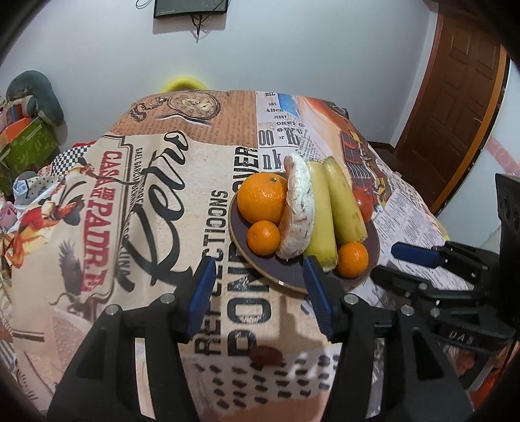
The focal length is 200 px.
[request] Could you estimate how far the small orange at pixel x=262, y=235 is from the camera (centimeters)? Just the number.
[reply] 18.7
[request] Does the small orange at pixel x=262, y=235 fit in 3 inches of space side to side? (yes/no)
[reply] yes
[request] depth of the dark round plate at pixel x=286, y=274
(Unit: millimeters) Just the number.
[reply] 185
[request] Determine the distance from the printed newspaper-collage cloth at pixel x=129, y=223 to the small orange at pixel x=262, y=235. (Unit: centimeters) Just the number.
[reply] 14.9
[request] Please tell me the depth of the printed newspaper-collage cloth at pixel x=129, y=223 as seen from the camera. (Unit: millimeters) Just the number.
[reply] 189
